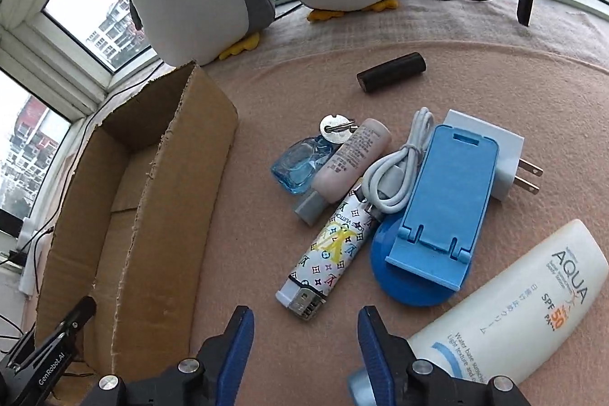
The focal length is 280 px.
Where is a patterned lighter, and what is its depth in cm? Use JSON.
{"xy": [314, 276], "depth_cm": 13.9}
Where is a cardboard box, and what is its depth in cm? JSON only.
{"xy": [148, 301], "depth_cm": 12.8}
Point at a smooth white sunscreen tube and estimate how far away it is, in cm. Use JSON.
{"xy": [513, 323], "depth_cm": 8.4}
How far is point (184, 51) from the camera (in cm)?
26.9
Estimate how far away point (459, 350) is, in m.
0.09
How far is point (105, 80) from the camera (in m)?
0.45
